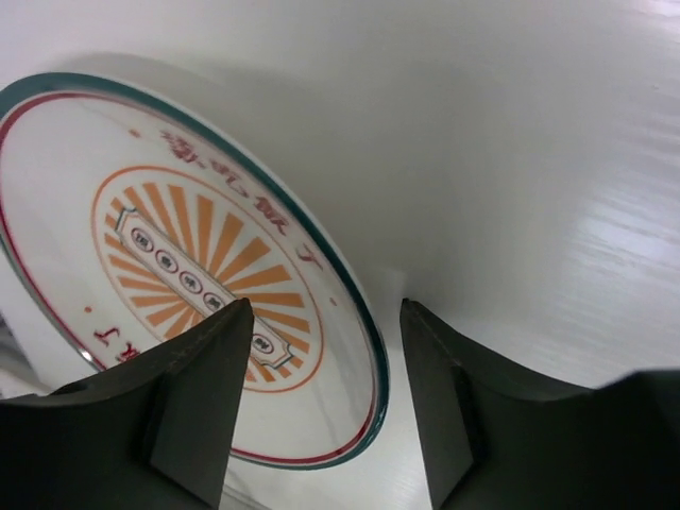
**Question:** The spot at pixel (320, 100) closer than the sunburst plate at (192, 267)?
[A] Yes
[B] No
**Answer:** A

**Question:** Let me know the depth of the spot at pixel (529, 60).
[A] 363 mm
[B] 226 mm
[C] 88 mm
[D] 141 mm
**Answer:** C

**Question:** ok so the spot at pixel (497, 83) and the spot at pixel (149, 146), which one is further away from the camera in this shot
[A] the spot at pixel (497, 83)
[B] the spot at pixel (149, 146)
**Answer:** B

**Question:** Not the pixel distance, the real one: how far is the spot at pixel (320, 100) from the spot at pixel (149, 146)?
[A] 128 mm
[B] 67 mm
**Answer:** B

**Question:** i need the depth for the spot at pixel (563, 63)
[A] 196 mm
[B] 129 mm
[C] 85 mm
**Answer:** C

